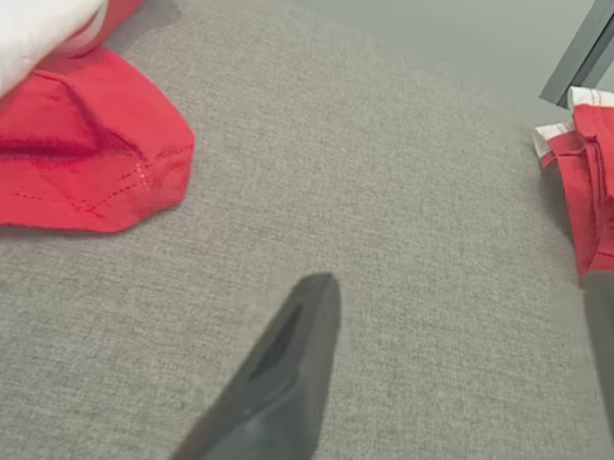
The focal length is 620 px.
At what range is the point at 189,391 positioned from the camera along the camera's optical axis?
20.4 centimetres

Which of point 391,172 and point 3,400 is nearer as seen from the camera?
point 3,400

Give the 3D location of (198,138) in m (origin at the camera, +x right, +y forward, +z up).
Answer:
(-0.044, 0.289, 0.039)

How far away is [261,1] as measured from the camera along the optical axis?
0.438 m

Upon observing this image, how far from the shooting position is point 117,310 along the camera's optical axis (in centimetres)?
21.8

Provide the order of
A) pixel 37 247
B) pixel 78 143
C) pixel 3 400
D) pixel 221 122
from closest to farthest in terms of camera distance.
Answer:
pixel 3 400 < pixel 37 247 < pixel 78 143 < pixel 221 122

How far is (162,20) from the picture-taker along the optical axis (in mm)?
365

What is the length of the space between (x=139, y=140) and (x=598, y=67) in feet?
2.285

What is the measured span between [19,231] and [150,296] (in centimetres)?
4.7

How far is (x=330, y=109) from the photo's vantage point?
1.118 feet

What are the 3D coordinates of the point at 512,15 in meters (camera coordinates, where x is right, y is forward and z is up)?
(0.245, 0.723, 0.262)

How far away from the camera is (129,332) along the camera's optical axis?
0.213m

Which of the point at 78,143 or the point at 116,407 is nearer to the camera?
the point at 116,407

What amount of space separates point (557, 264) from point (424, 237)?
2.89 inches

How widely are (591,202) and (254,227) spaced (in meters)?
0.166

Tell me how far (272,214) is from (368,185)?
5.5 centimetres

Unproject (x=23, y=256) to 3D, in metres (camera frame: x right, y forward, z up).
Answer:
(-0.087, 0.224, -0.009)

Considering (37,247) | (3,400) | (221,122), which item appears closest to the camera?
(3,400)

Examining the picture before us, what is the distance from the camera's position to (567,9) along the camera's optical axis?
2.319ft

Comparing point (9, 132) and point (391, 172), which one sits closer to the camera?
point (9, 132)

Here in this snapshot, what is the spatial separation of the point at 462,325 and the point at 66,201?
15.0 centimetres

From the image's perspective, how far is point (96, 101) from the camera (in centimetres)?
25.1

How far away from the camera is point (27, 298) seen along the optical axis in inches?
8.43
